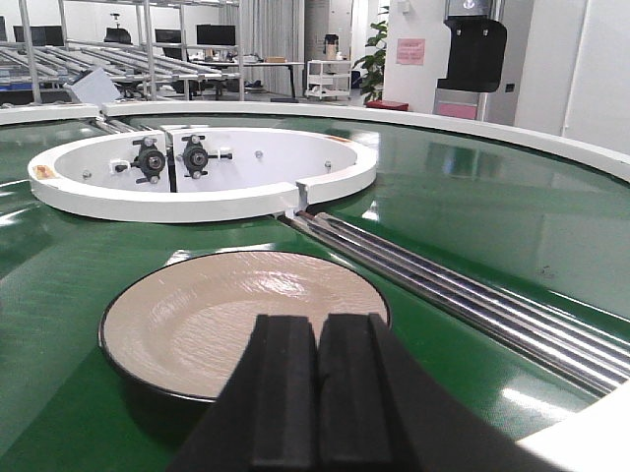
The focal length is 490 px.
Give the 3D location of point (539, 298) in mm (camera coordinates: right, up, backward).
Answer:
(235, -83, -510)

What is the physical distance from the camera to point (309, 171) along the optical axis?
1151 mm

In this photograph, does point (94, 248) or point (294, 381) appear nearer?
point (294, 381)

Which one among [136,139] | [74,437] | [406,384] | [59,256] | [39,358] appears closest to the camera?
[406,384]

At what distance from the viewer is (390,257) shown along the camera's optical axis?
0.594 m

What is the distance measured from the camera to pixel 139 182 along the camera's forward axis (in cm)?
108.5

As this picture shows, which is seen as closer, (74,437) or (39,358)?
(74,437)

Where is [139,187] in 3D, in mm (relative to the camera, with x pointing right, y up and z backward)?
(-387, 70, -1088)

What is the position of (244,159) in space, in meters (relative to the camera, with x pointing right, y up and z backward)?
(-0.170, 0.145, -1.197)

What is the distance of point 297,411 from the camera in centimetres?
8.1

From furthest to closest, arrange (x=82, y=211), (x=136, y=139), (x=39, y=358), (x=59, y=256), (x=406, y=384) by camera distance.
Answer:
(x=136, y=139) > (x=82, y=211) > (x=59, y=256) > (x=39, y=358) > (x=406, y=384)

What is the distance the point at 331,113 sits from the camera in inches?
64.56

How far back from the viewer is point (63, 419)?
1.082 ft

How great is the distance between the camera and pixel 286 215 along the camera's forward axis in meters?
0.729

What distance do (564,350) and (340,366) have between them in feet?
1.304

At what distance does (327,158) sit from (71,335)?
769 mm

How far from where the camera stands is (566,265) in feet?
1.933

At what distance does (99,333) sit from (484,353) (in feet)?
1.000

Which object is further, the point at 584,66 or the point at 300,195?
the point at 584,66

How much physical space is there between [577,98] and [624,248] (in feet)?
9.111

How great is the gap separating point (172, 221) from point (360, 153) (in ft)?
1.442

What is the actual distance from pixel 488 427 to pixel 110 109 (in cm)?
158.8

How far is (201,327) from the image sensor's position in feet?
1.331
